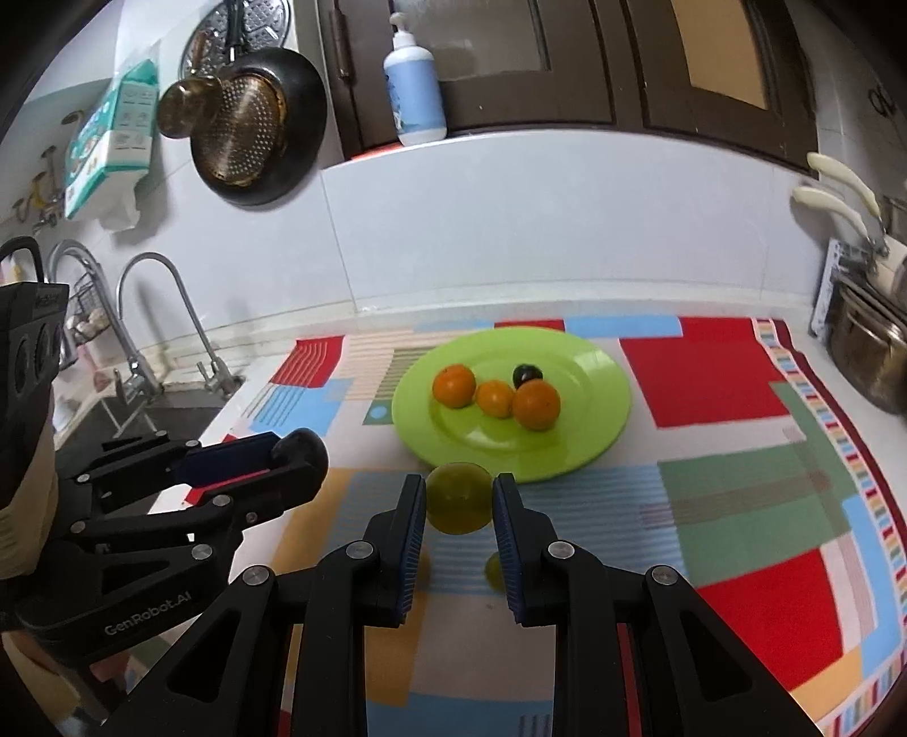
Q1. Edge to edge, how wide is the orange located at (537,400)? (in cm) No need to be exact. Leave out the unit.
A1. 4

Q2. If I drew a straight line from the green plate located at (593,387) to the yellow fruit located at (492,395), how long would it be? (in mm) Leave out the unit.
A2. 97

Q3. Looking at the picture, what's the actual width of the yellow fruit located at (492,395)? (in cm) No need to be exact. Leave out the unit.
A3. 3

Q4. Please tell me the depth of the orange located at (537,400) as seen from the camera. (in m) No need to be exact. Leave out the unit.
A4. 0.27

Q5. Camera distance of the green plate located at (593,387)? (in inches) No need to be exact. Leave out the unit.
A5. 12

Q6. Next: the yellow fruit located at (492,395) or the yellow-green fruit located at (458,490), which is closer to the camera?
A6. yellow-green fruit

